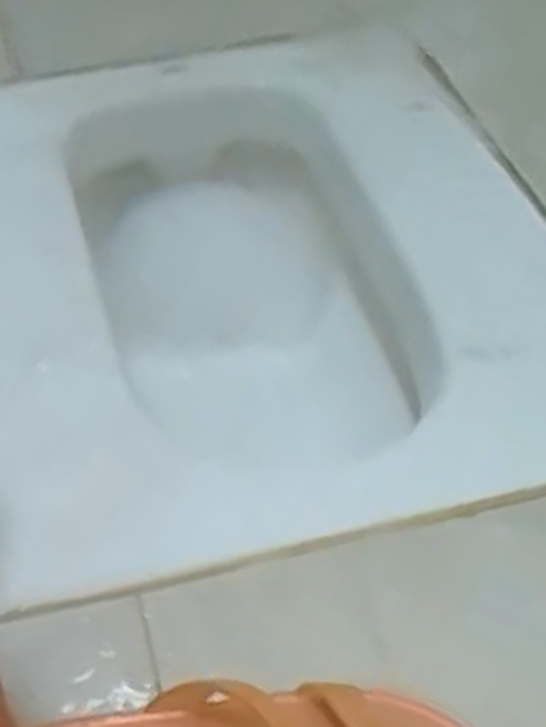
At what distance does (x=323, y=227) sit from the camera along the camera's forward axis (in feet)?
2.603

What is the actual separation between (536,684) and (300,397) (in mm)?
346

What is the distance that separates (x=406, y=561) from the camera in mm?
540

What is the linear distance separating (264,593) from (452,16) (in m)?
0.817

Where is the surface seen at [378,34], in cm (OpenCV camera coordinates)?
(9.5, -29.5, 94.5)

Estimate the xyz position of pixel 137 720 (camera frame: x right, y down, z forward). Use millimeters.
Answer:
(-62, 165, 458)

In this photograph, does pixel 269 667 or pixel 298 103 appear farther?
pixel 298 103

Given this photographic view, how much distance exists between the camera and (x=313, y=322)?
0.794m

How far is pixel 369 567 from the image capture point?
0.537m

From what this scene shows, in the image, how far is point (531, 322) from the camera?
678mm

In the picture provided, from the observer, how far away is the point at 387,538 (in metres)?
0.547

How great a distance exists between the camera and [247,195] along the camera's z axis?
33.47 inches

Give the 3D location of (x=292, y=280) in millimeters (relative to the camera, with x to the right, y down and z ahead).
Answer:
(15, -64, 803)

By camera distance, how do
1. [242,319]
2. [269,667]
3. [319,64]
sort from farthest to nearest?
[319,64], [242,319], [269,667]

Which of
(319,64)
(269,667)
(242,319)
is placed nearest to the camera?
(269,667)

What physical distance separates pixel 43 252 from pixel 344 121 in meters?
0.298

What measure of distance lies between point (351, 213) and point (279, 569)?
341 mm

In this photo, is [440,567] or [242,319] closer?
[440,567]

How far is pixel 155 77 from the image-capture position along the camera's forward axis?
91.5 centimetres

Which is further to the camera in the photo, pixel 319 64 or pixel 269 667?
pixel 319 64

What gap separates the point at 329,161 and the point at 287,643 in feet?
1.448

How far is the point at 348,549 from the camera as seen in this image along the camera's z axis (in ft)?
1.781

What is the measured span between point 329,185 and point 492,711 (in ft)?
1.491
